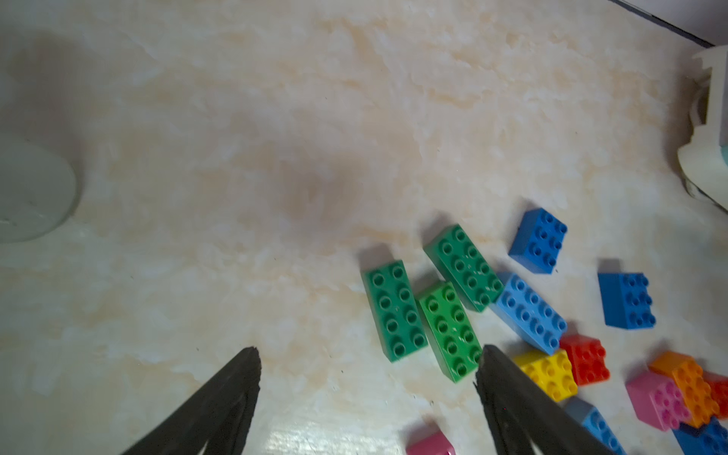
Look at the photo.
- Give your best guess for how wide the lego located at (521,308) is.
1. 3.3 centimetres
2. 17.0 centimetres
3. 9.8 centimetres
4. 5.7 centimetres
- 1
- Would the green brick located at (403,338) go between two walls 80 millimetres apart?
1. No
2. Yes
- 2
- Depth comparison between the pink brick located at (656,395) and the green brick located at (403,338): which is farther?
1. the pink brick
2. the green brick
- 1
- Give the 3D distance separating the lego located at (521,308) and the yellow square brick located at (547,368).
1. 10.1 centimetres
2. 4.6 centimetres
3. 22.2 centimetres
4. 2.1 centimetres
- 2
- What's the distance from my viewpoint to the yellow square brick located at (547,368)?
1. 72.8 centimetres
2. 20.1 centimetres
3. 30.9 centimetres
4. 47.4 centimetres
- 2
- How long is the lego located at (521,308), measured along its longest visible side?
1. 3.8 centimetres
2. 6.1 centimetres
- 2
